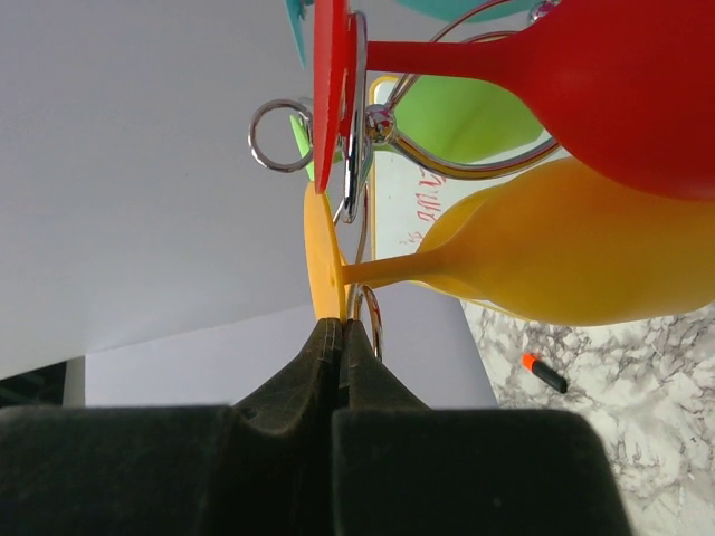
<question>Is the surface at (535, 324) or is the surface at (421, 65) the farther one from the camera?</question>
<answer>The surface at (535, 324) is more distant.</answer>
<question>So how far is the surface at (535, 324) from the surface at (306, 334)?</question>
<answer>roughly 56.8 cm</answer>
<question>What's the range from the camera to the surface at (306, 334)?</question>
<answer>Somewhere near 109.7 cm.</answer>
